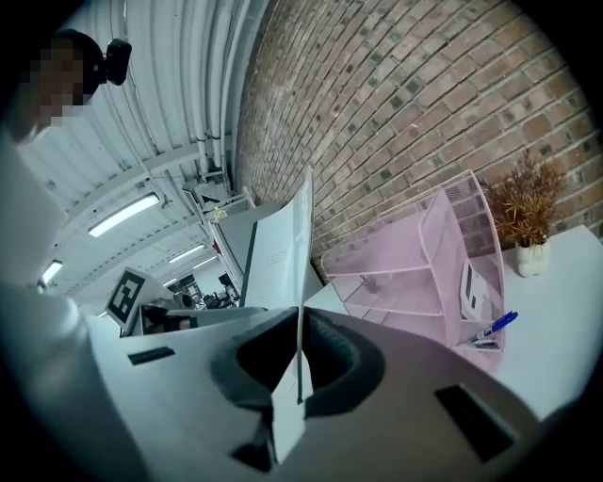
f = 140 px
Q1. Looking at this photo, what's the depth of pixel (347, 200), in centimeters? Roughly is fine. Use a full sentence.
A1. The range from the camera to pixel (347, 200) is 67 centimeters.

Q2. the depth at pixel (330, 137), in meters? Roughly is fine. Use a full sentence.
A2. The depth of pixel (330, 137) is 0.57 meters.

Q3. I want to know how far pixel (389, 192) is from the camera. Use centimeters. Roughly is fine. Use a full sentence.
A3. Seen from the camera, pixel (389, 192) lies at a depth of 48 centimeters.

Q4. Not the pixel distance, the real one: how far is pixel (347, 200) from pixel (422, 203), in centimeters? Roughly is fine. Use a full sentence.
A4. Going straight from pixel (347, 200) to pixel (422, 203) covers 34 centimeters.

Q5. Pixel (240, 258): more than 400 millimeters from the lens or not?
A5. yes

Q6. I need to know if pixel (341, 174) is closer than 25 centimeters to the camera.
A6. no

